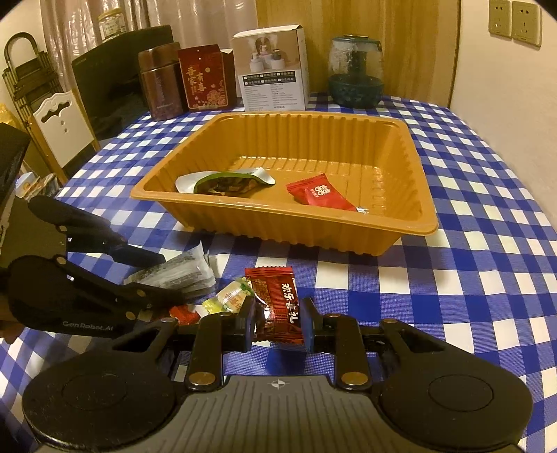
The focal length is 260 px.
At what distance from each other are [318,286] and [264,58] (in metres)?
0.455

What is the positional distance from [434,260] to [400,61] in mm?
555

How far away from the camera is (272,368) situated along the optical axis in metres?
0.167

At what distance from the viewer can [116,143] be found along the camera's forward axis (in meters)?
0.500

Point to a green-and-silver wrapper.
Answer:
[222,183]

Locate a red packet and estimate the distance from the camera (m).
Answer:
[318,191], 0.260 m

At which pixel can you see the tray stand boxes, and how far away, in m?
(270, 69), 0.440 m

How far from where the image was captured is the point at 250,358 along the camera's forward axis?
0.571 ft

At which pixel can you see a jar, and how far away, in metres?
(354, 73), 0.430 metres

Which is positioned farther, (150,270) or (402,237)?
(402,237)

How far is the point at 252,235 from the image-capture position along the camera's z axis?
25.0cm

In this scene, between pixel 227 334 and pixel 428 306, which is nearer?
pixel 227 334

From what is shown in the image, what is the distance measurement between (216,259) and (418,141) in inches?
15.00

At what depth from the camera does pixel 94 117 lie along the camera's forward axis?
751 millimetres

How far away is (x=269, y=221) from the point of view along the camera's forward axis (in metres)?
0.217

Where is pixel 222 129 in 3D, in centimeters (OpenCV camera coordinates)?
(-8.2, -16.5, 35.2)

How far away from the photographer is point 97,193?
353 millimetres

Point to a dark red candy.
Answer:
(277,303)

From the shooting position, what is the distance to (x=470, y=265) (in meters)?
0.207

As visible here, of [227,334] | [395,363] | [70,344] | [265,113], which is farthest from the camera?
[265,113]

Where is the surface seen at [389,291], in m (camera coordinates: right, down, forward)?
(0.093, 0.042, 0.201)

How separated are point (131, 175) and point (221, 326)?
399mm
